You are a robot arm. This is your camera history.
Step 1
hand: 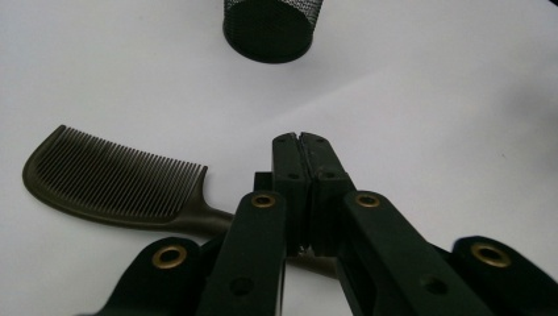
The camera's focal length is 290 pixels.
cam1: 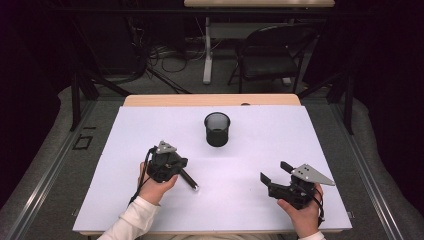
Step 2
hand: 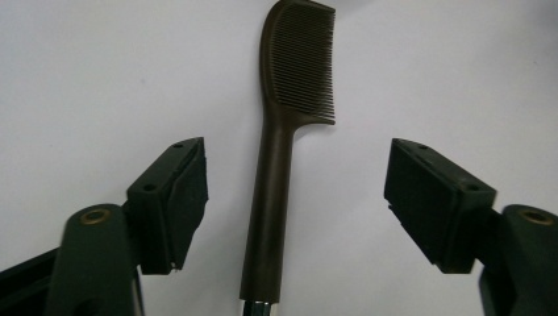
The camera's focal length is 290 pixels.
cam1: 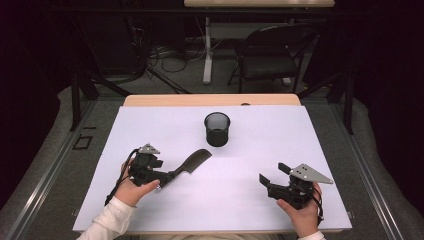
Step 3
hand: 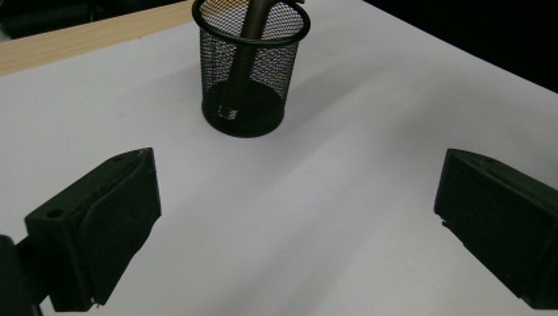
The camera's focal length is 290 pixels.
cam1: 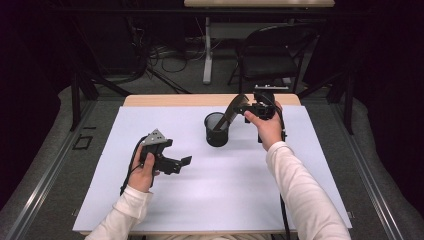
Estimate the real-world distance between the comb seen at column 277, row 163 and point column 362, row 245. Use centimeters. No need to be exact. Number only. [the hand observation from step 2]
7
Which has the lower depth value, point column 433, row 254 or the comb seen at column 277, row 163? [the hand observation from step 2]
point column 433, row 254
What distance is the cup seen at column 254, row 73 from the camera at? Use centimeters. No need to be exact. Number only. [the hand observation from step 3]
22
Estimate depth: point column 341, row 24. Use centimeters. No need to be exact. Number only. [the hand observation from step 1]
29
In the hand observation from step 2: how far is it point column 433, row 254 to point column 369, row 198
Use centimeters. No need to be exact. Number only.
10
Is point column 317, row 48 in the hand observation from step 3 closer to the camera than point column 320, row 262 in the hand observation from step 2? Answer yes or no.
no
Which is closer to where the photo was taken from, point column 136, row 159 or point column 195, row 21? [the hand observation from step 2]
point column 136, row 159
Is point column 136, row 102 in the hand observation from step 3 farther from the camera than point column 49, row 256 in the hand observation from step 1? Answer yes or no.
yes
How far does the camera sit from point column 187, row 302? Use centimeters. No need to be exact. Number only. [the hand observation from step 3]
18
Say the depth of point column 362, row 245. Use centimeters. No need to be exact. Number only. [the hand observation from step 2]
16
